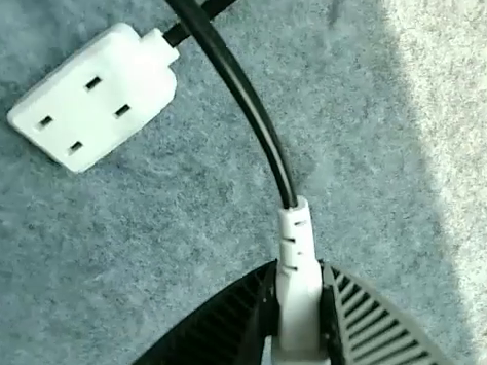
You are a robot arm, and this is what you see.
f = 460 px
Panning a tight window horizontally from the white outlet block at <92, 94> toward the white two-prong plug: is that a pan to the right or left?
right

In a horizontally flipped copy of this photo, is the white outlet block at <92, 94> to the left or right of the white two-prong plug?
right

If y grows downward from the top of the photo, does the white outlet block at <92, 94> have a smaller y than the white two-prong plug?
yes

